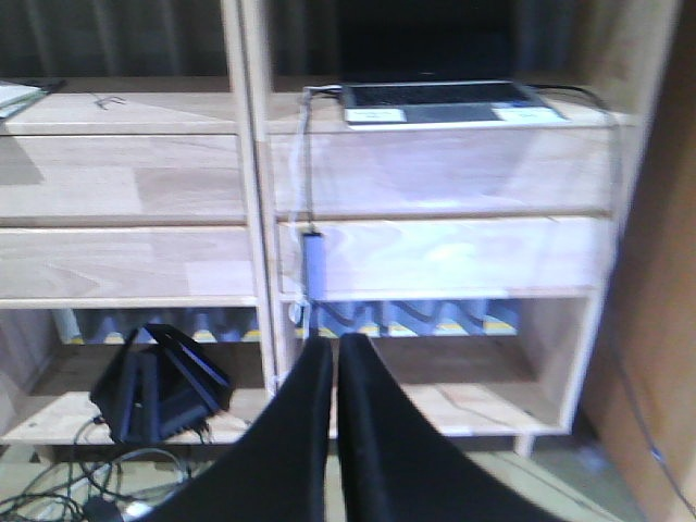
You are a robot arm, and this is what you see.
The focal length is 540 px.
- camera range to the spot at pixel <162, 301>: 94 cm
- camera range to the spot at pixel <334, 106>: 86 cm
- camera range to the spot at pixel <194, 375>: 111 cm
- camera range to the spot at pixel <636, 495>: 108 cm
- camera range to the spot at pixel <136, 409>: 108 cm
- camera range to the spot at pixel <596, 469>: 115 cm
